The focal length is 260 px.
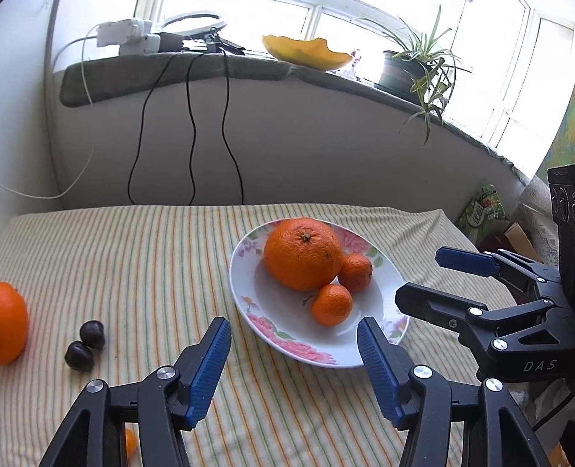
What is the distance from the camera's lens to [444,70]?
0.43 metres

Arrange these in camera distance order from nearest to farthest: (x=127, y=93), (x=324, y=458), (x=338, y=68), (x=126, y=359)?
(x=324, y=458) → (x=126, y=359) → (x=127, y=93) → (x=338, y=68)

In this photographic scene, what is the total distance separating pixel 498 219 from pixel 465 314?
2.776 feet

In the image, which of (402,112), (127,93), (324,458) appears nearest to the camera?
(324,458)

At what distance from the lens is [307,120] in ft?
1.51

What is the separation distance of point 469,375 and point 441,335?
0.206 feet

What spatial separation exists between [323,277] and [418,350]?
5.22 inches

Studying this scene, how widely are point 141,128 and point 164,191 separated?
13.5 centimetres

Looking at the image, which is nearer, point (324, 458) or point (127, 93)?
point (324, 458)

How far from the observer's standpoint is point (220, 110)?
0.40m

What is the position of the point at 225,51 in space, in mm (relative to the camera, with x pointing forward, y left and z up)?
(360, 110, 323)

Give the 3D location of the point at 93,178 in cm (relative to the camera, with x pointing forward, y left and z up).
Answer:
(38.8, 37.6, 11.5)

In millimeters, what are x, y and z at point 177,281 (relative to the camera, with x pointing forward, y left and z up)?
(234, 109, -45)

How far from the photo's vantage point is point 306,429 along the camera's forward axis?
14.9 centimetres

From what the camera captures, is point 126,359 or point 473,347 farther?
point 126,359

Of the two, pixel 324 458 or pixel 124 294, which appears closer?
pixel 324 458

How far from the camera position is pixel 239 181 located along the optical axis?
51.6 cm

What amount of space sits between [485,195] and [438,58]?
0.51 meters

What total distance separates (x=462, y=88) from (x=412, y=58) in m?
1.39

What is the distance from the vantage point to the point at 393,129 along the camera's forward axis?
0.52m

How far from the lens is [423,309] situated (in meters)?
0.12

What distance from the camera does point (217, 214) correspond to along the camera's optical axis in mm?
325

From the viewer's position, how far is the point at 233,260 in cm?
22.8
